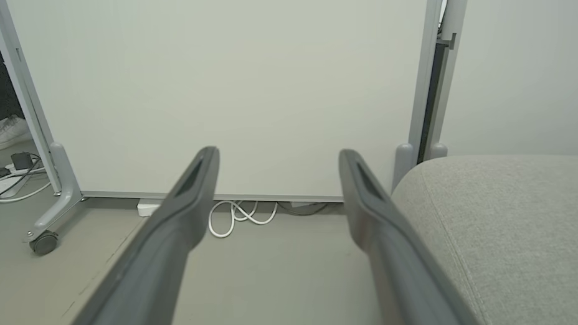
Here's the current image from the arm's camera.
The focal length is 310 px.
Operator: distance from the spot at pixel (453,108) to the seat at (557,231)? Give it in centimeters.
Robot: 46.7
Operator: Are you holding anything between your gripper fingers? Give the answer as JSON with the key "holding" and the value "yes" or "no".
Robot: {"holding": "no"}
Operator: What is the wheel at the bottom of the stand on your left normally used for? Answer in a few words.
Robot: Rolling the stand around
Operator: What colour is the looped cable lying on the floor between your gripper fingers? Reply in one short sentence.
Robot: The looped cable is white.
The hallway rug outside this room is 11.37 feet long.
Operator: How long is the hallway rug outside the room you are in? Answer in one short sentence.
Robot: The hallway rug is 11.37 feet long.
